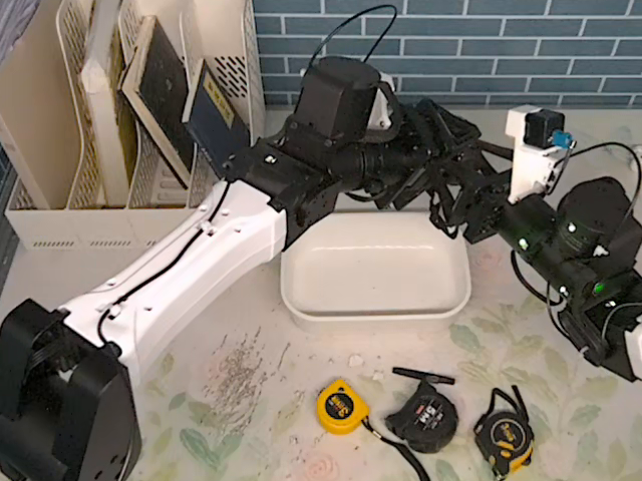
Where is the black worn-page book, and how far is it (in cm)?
(153, 88), 100.4 cm
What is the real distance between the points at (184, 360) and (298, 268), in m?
0.20
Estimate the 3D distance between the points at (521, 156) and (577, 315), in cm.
15.5
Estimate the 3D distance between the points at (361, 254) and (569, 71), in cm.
47.8
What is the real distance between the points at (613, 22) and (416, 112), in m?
0.55
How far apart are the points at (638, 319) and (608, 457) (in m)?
0.33
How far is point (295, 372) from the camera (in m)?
0.94
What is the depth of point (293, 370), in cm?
94.2
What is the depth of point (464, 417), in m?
0.90
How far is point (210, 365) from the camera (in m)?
0.94
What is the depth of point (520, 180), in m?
0.72
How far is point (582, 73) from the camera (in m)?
1.22
